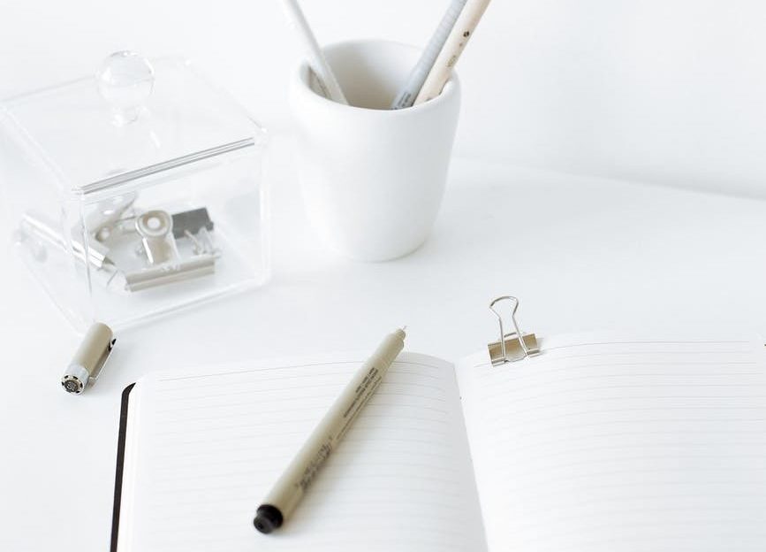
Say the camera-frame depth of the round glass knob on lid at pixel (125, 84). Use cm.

Looks like 68.3 centimetres.

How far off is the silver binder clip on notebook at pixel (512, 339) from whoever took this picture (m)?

It's roughly 0.612 metres from the lens.

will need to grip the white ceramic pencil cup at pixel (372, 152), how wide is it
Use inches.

That'd be about 2.8 inches.

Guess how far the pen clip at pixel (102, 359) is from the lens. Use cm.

Estimated at 64.8 centimetres.

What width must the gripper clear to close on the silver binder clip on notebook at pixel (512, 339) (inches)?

Roughly 0.8 inches.

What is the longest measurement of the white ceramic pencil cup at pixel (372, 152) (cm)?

I'd guess 10.1 centimetres.

